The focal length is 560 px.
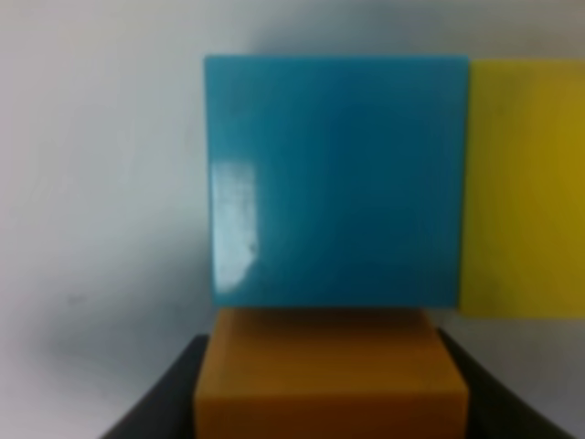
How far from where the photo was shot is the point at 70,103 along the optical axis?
0.13 meters

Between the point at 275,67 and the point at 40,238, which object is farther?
the point at 40,238

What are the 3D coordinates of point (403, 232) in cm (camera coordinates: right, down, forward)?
(1.8, 0.2, 9.2)

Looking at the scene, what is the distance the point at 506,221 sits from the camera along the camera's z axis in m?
0.09

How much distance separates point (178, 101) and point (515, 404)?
0.10m

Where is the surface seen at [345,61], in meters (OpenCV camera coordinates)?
(0.008, -0.025, 0.088)

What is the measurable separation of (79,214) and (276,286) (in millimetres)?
66

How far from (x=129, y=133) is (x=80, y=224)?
0.083 feet

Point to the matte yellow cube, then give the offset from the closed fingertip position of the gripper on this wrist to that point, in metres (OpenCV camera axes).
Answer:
(527, 187), offset (0.036, -0.035, -0.029)

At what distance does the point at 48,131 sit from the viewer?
0.13 metres

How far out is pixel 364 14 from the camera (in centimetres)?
13.5

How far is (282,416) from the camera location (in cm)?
9.2

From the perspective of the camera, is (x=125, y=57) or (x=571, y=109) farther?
(x=125, y=57)

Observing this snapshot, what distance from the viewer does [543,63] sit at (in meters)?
0.09

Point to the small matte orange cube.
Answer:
(331,375)

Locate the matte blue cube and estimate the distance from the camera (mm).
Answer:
[336, 182], 91 mm

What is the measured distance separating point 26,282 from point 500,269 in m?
0.11

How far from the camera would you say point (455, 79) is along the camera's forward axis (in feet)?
0.29

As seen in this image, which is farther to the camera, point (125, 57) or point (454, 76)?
point (125, 57)

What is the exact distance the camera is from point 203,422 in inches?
3.62
